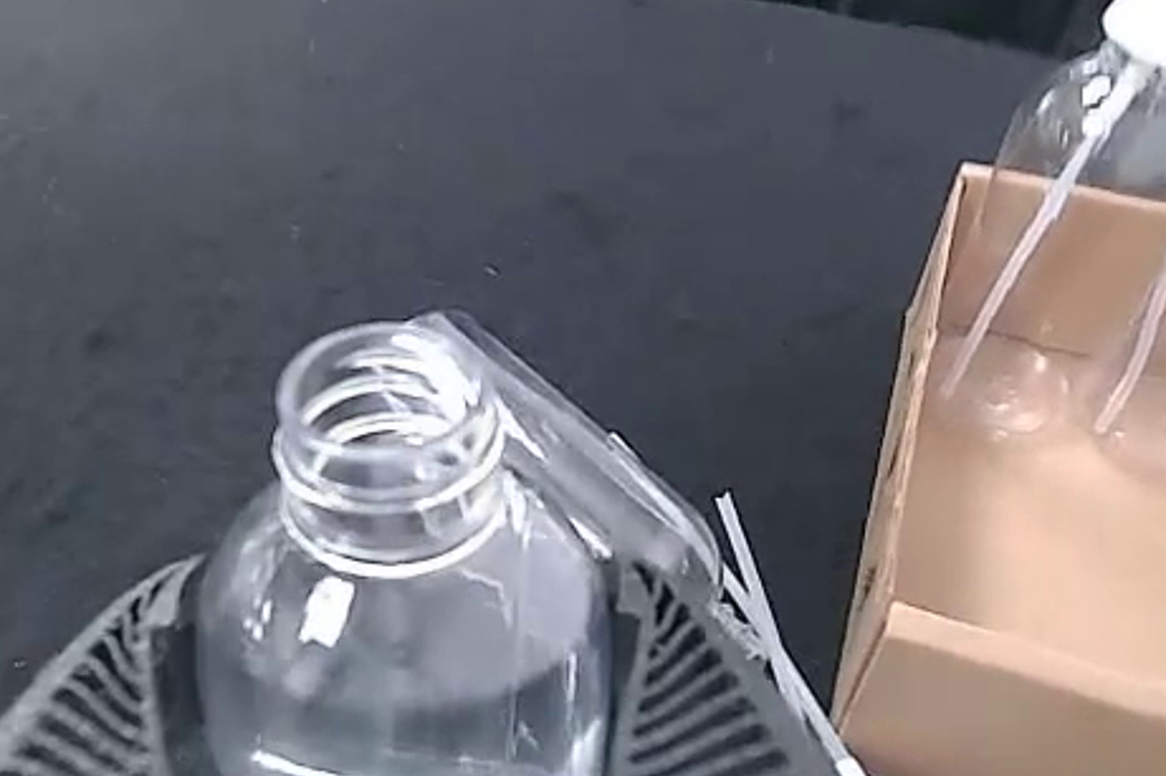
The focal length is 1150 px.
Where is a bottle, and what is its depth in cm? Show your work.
Pixel: (403, 618)
Edge pixels: (198, 663), (605, 663)
Size in pixels = 605 - 198 = 407 px
Physical size ≈ 4.0 cm
Depth = focal length · physical size / size in pixels = 1150 · 4.0 / 407 = 11.3 cm
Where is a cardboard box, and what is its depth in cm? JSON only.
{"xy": [1088, 681], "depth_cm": 21.2}
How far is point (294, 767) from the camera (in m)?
0.11
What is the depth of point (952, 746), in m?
0.24
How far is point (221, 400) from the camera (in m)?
0.38
